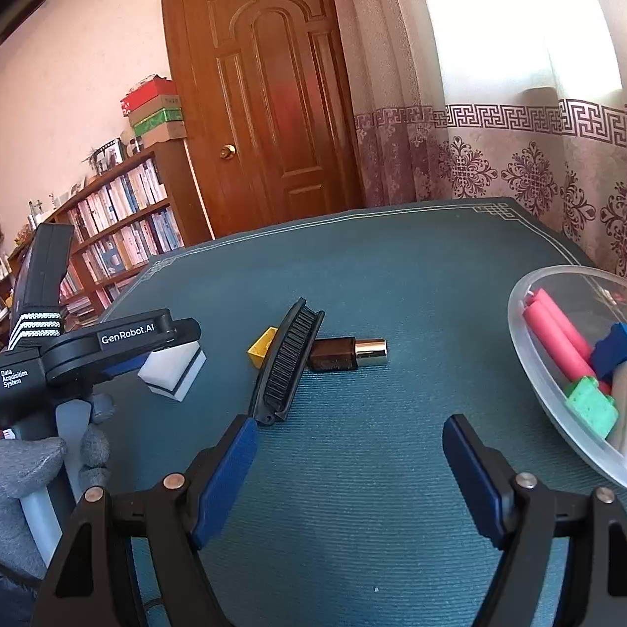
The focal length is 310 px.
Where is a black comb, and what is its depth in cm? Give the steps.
Position in the image: (288, 365)
Endpoints: (266, 355), (303, 369)
Apparent span = √((303 − 266)² + (369 − 355)²) = 40 px
Physical span ≈ 2.8 cm
Distance = focal length × physical span ÷ apparent span = 310 × 2.8 ÷ 40 = 21.7 cm
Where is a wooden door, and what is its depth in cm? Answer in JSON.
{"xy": [276, 109], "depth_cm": 100.9}
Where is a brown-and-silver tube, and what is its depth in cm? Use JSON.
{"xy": [348, 353], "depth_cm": 22.1}
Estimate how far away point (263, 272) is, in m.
0.393
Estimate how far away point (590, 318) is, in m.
0.215
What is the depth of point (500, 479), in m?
0.072
